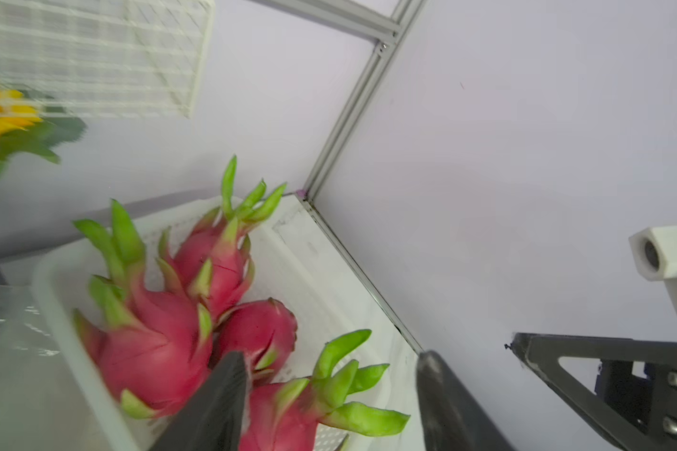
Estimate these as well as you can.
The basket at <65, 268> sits 37 cm from the gripper's fingertips.
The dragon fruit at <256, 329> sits 32 cm from the gripper's fingertips.
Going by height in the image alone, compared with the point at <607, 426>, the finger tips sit higher.
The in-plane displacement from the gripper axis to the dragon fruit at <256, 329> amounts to 10 cm left and 23 cm down.
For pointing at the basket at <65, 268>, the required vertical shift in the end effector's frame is down.
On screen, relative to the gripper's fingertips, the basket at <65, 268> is higher.
